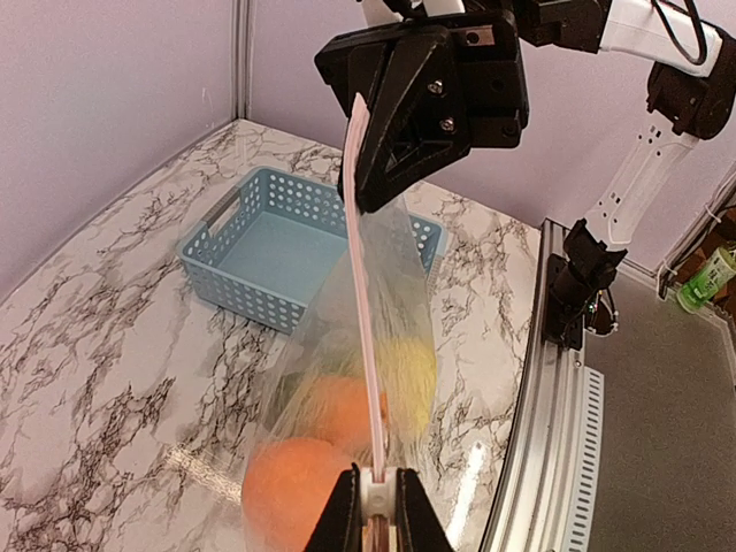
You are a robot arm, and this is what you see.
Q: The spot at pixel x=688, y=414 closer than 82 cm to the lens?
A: Yes
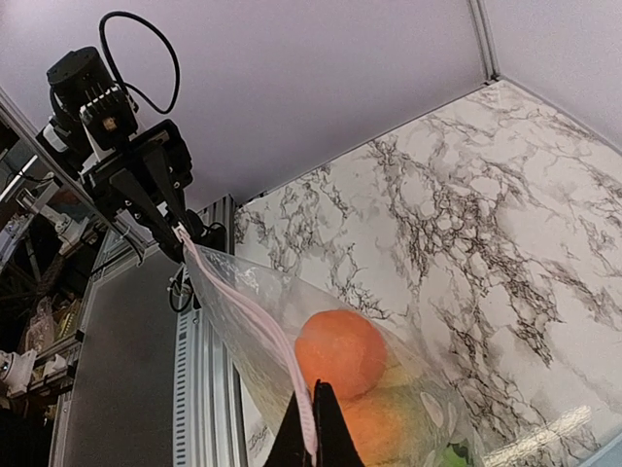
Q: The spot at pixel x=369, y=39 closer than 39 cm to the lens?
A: No
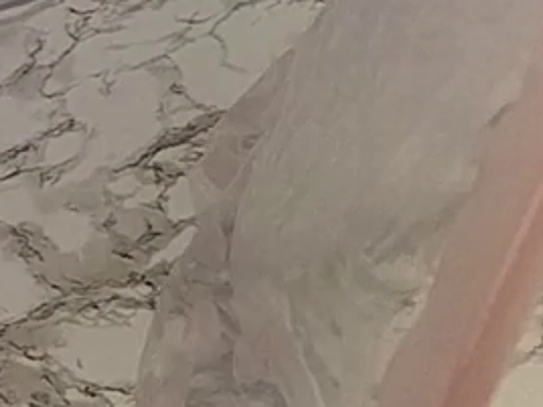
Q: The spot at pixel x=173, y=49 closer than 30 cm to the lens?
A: No
